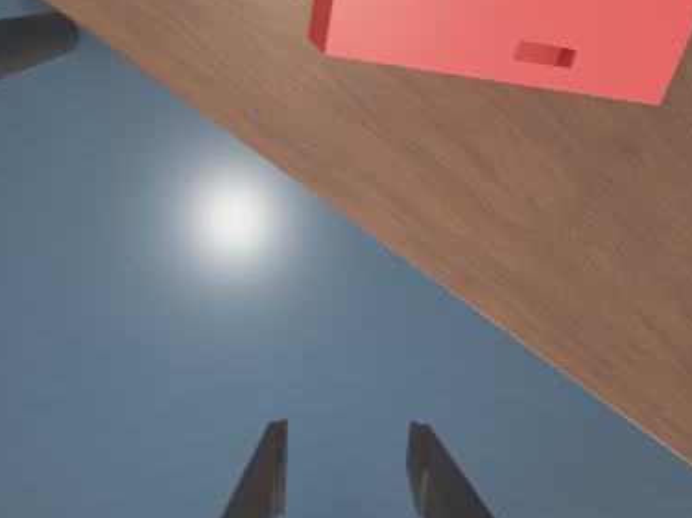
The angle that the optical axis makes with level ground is 58°.
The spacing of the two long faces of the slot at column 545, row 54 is 1 cm.
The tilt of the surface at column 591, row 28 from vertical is 90°.
